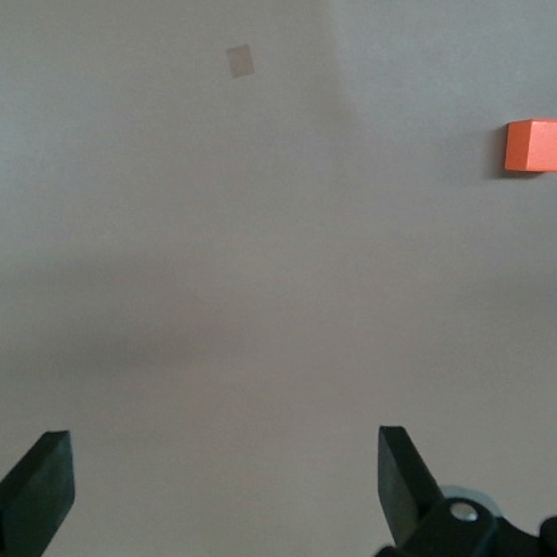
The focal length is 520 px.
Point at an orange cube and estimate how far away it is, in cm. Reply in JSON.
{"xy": [540, 143], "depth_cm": 49.3}
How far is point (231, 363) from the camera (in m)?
0.583
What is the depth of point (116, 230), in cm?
55.9
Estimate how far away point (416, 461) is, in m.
0.125
